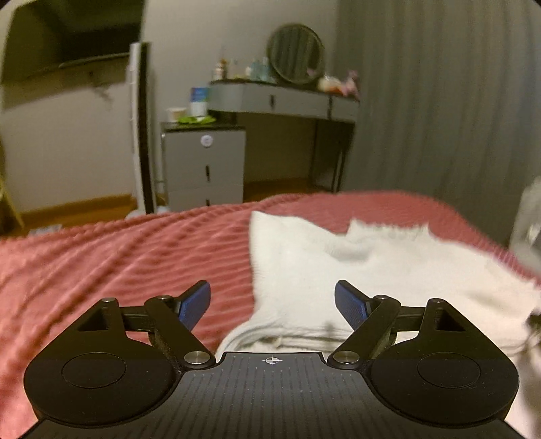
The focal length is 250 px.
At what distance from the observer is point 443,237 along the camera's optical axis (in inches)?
13.61

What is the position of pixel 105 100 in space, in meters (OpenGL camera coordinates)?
(-0.909, 0.681, -1.096)

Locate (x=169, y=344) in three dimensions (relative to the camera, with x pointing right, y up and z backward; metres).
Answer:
(-0.029, -0.037, -0.066)

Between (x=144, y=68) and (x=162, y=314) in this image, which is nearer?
(x=162, y=314)

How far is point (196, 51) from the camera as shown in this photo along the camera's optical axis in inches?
43.75

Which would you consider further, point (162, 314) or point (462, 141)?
point (462, 141)

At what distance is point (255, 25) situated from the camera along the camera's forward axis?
1.145 meters

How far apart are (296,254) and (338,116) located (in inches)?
50.21

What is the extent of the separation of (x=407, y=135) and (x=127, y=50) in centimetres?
152.2

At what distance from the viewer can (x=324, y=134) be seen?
64.28 inches

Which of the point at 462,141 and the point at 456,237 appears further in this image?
the point at 462,141

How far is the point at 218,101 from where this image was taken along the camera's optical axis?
1.141 meters

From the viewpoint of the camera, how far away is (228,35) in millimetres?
1127

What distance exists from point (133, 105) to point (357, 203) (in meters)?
1.092

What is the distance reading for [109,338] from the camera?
0.060 meters

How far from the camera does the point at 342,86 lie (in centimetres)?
139.6

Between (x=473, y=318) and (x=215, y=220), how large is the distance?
35.2 cm
